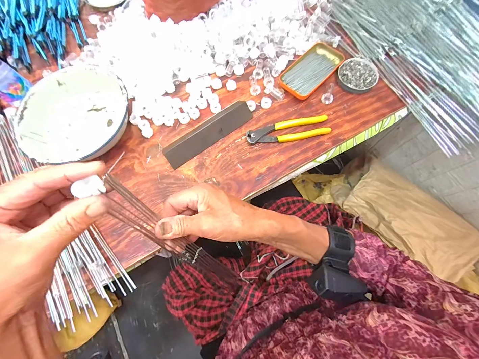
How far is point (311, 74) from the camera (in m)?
0.47
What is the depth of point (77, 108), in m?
0.42
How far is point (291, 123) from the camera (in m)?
0.44
